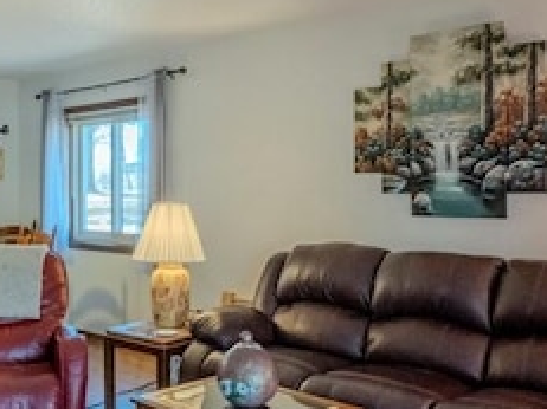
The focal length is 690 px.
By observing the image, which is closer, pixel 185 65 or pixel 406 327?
pixel 406 327

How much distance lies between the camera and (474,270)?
339 cm

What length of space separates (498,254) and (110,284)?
11.1 feet

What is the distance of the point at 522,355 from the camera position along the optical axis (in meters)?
3.09

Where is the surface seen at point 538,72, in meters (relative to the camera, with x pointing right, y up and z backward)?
(1.33, 0.68, -3.66)

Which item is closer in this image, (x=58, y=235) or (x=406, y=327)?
(x=406, y=327)

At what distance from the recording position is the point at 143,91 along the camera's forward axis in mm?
5521

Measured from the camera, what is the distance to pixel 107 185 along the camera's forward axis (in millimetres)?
6084

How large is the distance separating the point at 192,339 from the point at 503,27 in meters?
2.33

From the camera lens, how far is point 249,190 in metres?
4.92

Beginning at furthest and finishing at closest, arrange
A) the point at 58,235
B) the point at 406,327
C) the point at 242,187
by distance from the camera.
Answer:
1. the point at 58,235
2. the point at 242,187
3. the point at 406,327

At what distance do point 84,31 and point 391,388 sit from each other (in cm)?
318

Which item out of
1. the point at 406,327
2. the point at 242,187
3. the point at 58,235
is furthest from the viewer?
the point at 58,235

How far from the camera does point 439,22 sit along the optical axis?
401 centimetres

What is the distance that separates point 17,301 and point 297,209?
1.94m

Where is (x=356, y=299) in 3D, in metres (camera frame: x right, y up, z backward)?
(0.41, -0.48, -3.66)

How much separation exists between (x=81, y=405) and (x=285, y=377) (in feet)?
3.14

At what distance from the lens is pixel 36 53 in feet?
17.7

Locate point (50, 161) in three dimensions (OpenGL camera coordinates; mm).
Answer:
(-2116, 405, -6288)

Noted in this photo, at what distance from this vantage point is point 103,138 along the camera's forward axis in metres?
6.13

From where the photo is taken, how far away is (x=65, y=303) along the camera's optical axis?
12.1 ft

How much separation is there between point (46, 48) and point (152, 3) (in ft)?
5.33
